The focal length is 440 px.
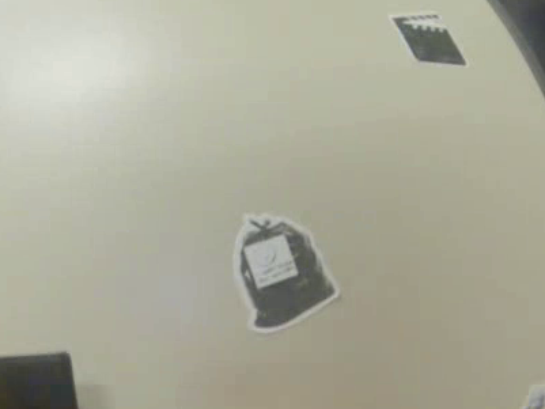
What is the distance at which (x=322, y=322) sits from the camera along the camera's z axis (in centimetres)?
18.3

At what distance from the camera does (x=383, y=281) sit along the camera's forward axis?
19.6cm

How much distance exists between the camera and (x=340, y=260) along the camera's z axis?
0.194 meters

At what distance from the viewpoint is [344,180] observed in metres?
0.207
